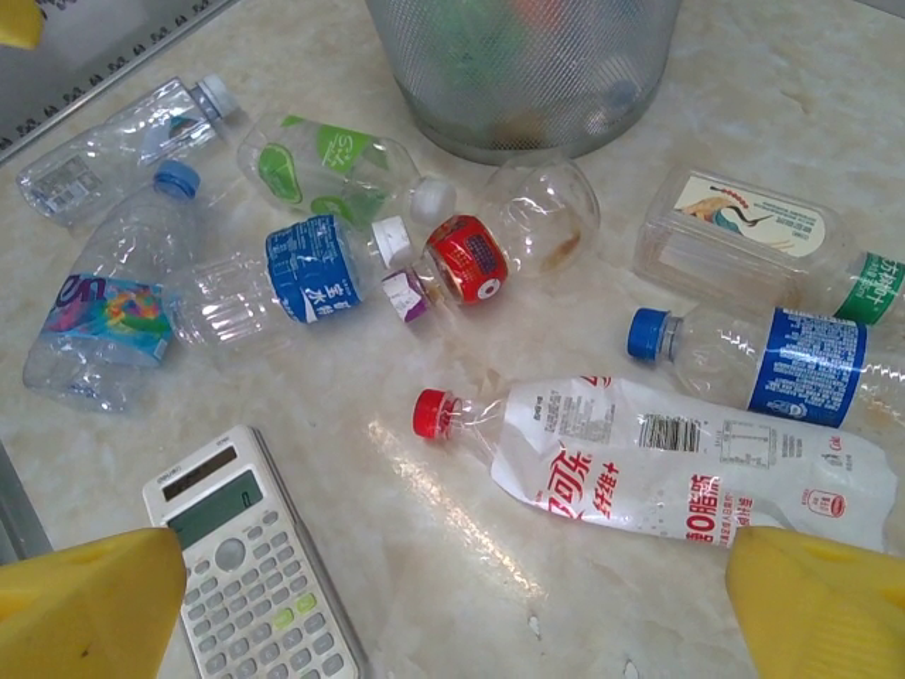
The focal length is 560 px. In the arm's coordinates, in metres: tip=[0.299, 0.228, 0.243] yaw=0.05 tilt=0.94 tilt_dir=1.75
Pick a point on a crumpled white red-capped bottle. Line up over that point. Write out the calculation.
Crumpled white red-capped bottle: pixel (665, 460)
Where the gripper would land: (528, 607)
Offset right in the image ≈ 0.075 m
Offset up in the image ≈ 0.066 m
Image right, in the arm's axes = (cos(yaw), sin(yaw)) = (cos(0.05), sin(0.05)) = (0.999, 0.050)
Image up, in the arm's axes = (-sin(yaw), cos(yaw)) = (-0.050, 0.999)
Move = offset right * image right + offset up * image up = 0.075 * (0.999, 0.050) + 0.066 * (-0.050, 0.999) = (0.072, 0.070) m
Goal = tip + move = (0.299, 0.228) + (0.072, 0.070) = (0.371, 0.298) m
Length of the move = sqrt(0.072^2 + 0.070^2) = 0.100 m
Lined up already (within 0.02 m)? 0.100 >= 0.02, so no
